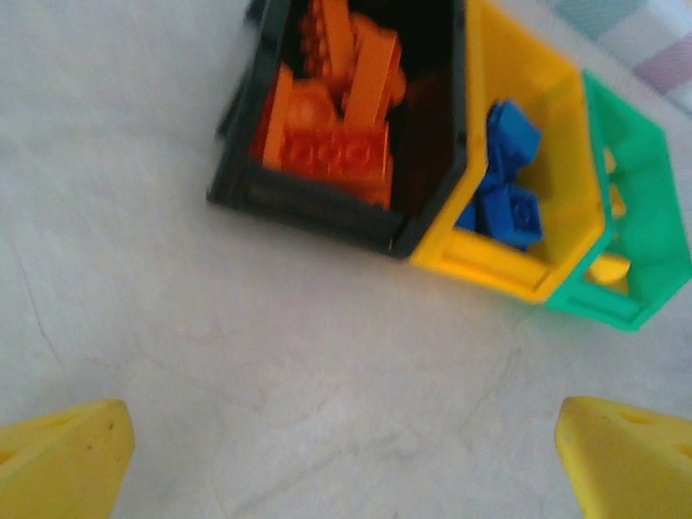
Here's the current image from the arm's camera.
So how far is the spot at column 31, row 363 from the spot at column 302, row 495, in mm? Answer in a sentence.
The distance of the spot at column 31, row 363 from the spot at column 302, row 495 is about 141 millimetres.
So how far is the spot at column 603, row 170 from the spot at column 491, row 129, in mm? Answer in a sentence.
The distance of the spot at column 603, row 170 from the spot at column 491, row 129 is about 89 millimetres.
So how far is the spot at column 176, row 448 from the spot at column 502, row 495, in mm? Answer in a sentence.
The distance of the spot at column 176, row 448 from the spot at column 502, row 495 is about 214 millimetres.
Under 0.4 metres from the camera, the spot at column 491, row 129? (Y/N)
Y
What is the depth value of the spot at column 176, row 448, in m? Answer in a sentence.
The estimated depth of the spot at column 176, row 448 from the camera is 0.195 metres.
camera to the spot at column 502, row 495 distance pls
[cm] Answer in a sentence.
The spot at column 502, row 495 is at a depth of 28.0 centimetres.
